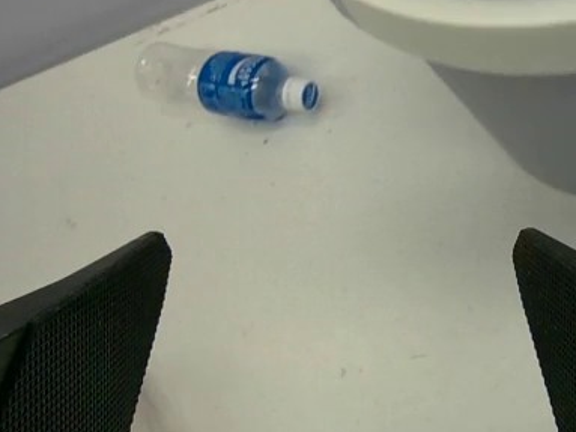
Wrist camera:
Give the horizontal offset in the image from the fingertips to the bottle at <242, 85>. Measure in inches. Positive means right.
-3.7
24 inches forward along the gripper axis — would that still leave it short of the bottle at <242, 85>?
nope
